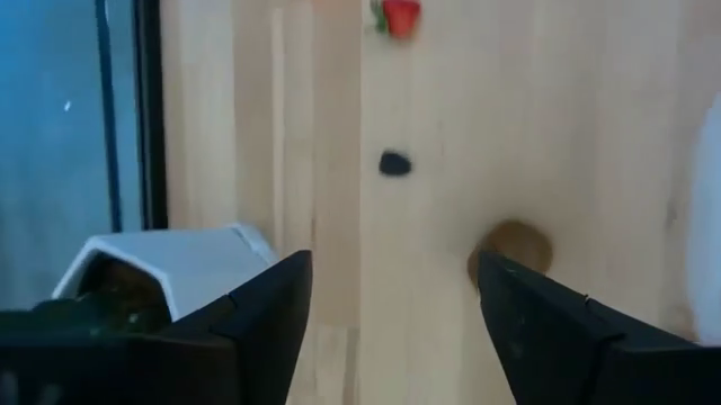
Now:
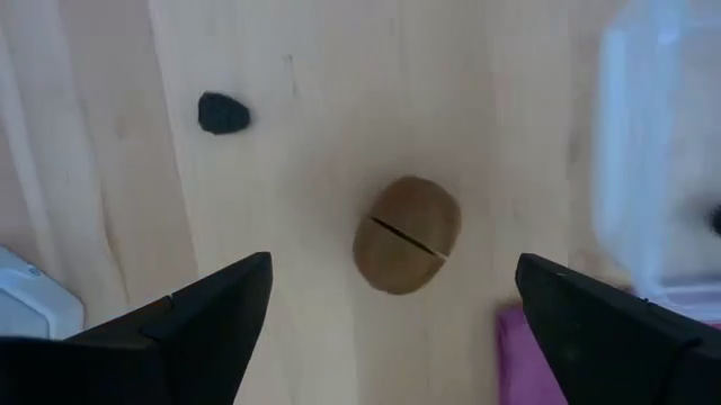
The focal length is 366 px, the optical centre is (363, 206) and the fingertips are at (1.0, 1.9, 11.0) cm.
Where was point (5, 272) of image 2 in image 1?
[260, 244]
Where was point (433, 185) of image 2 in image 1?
[532, 227]
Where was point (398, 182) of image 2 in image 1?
[504, 223]
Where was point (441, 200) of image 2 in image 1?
[537, 239]
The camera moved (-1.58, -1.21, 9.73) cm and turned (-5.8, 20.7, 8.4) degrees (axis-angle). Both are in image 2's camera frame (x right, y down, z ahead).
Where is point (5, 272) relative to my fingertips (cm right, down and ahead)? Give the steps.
In image 1: (260, 244)
Lens distortion: small
Without the rotation = (260, 244) rotated by (5.8, -20.7, -8.4) degrees = (101, 238)
Disparity in x = 101 - 5 = 96 px
Pixels from centre = 101 - 363 = -262 px
Depth = (focal length · move right - pixels from centre · move ahead) / disparity = (366 · (-1.58) - (-262) · 9.73) / 96 = (-578.28 - (-2549.26)) / 96 = 1970.98 / 96 = 20.5 cm
Right of the camera ≈ -20.3 cm
Down from the camera ≈ 3.8 cm
Offset = (right, down, depth) - fingertips = (-20.3, 3.8, 20.5) - (1.0, 1.9, 11.0) = (-21.3, 1.9, 9.5) cm
Between the fingers? no
